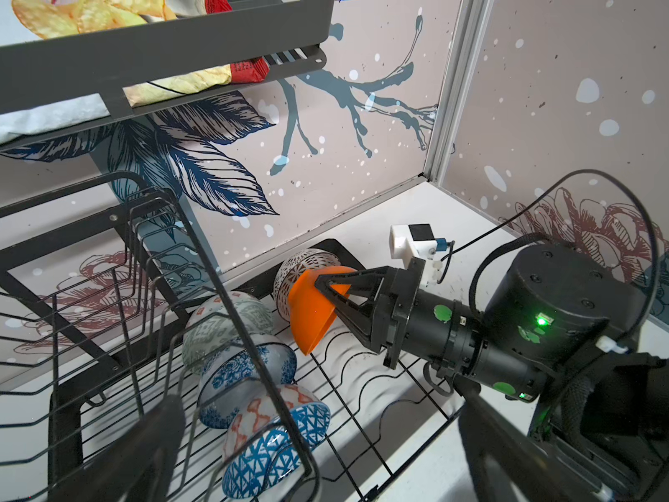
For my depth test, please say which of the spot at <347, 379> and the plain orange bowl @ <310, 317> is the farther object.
the spot at <347, 379>
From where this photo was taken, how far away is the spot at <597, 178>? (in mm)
roughly 492 mm
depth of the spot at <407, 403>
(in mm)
roughly 362 mm
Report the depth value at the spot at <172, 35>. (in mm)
roughly 188 mm
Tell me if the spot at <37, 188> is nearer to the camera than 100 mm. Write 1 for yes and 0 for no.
0
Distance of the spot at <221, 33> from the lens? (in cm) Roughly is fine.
roughly 21 cm
